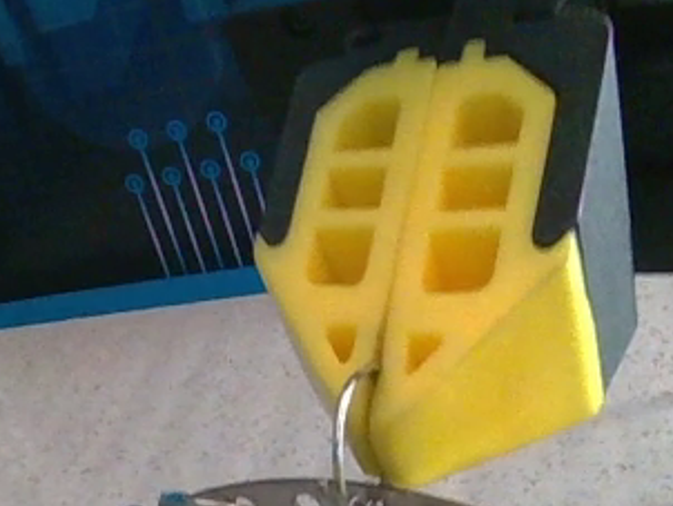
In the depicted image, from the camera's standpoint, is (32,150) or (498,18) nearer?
(498,18)

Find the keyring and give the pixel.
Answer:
(342, 495)

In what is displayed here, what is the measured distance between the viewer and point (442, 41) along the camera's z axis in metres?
0.151

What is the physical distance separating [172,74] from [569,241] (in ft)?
2.081

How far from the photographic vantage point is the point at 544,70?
0.446 feet

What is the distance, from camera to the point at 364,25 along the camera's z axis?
0.549 feet

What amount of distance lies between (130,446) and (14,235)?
0.331 metres

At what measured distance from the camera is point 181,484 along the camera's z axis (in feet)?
1.721

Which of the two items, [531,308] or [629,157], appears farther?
[629,157]

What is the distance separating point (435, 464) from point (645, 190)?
0.079m

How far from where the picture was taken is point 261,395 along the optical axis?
592 mm

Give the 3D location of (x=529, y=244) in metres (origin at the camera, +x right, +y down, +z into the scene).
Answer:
(0.026, -0.001, 0.122)

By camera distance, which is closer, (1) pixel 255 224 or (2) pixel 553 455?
(2) pixel 553 455

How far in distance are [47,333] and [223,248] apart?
176 mm

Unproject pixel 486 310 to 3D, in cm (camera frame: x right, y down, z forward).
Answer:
(2.0, 0.8, 12.0)

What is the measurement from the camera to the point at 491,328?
0.118 m

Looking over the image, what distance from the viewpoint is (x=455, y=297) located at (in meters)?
0.123

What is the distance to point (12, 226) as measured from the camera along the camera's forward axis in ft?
2.660
